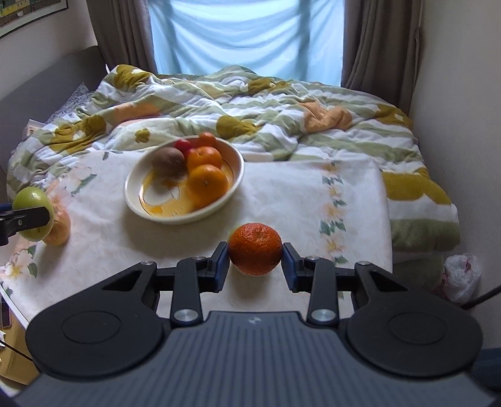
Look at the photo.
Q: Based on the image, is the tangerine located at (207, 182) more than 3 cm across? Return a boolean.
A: true
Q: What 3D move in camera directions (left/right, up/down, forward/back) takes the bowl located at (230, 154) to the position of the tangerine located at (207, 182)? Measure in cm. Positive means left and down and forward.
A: [+2.2, +5.1, -8.6]
